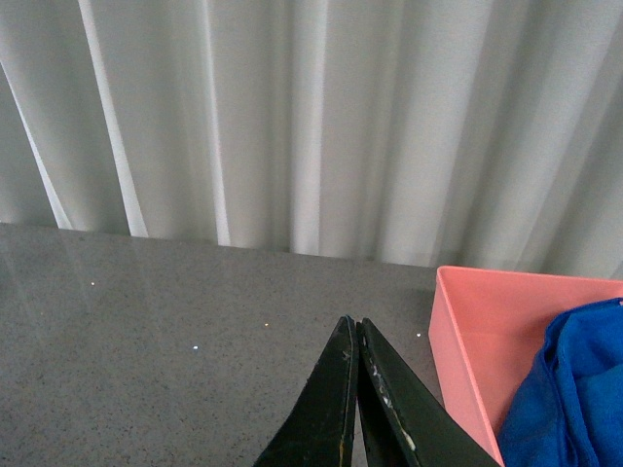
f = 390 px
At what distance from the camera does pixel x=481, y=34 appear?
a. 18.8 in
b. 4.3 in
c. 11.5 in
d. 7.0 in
a. 18.8 in

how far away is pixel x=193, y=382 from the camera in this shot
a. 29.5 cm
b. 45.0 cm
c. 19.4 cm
b. 45.0 cm

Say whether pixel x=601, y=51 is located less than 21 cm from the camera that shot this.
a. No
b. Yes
a. No

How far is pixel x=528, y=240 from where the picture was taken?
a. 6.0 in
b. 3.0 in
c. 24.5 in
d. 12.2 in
c. 24.5 in

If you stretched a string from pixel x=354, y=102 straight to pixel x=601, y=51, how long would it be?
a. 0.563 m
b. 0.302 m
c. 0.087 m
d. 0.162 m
b. 0.302 m

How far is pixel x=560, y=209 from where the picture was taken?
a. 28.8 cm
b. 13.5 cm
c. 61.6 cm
c. 61.6 cm

